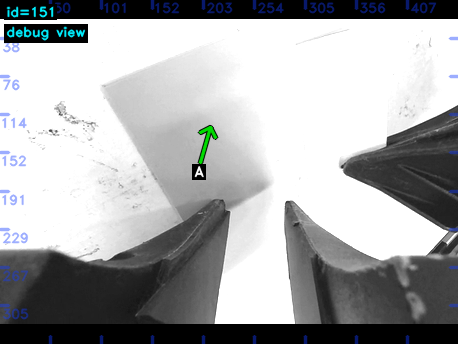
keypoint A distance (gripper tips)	5 cm
